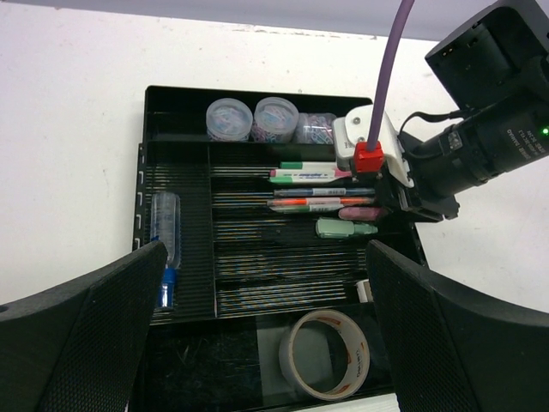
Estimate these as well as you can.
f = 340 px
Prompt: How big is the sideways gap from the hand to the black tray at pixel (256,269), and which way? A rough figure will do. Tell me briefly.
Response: For the black tray: 2 cm to the left.

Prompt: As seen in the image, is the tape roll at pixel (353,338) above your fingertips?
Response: No.

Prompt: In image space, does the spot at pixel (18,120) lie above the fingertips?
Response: Yes.

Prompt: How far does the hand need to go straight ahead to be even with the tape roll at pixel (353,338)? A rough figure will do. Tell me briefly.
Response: Something like 5 cm.

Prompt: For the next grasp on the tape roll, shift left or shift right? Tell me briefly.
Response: Going by the photo, right.

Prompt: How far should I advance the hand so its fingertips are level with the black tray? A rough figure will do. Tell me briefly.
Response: 13 cm along the approach axis.

